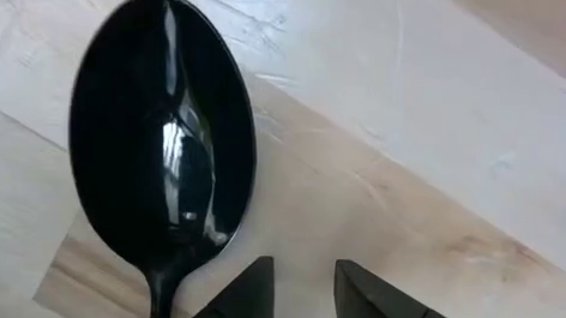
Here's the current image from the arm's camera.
The lateral move that lines the hand up with the dark spoon at pixel x=162, y=124 is 37 mm to the left.
The tool-frame vertical offset from the gripper line to the dark spoon at pixel x=162, y=124 comes out to 41 mm up.
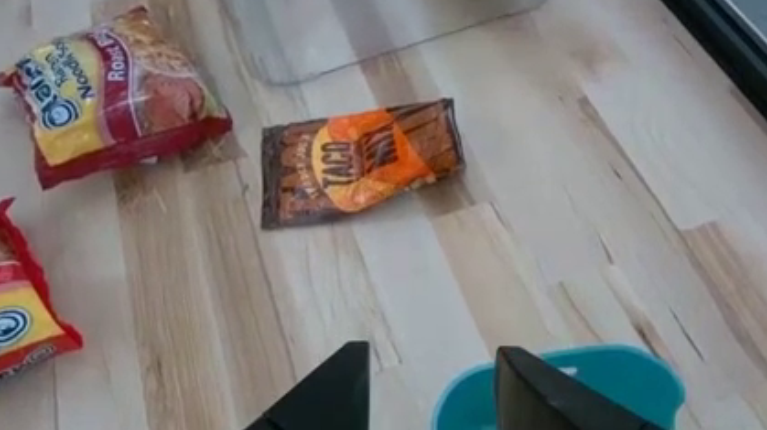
The lateral move that lines the hand up with the teal container at pixel x=621, y=372 is 92 mm to the right.
The tool-frame vertical offset from the gripper line to the teal container at pixel x=621, y=372 comes out to 75 mm down.
